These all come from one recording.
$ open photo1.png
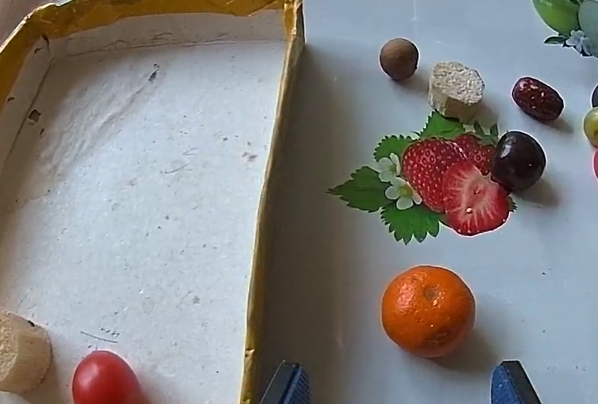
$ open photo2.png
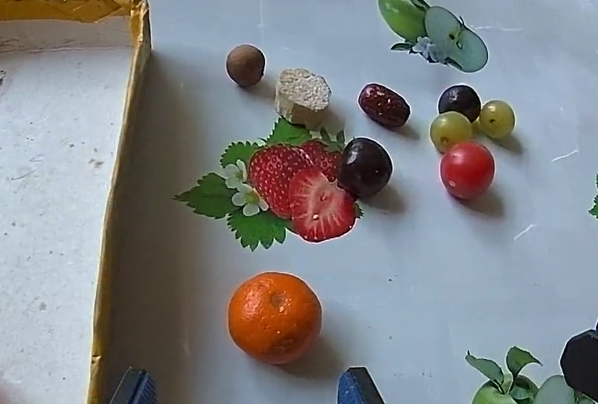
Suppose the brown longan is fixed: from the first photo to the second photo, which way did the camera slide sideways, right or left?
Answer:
right
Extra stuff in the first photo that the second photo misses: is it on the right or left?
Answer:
left
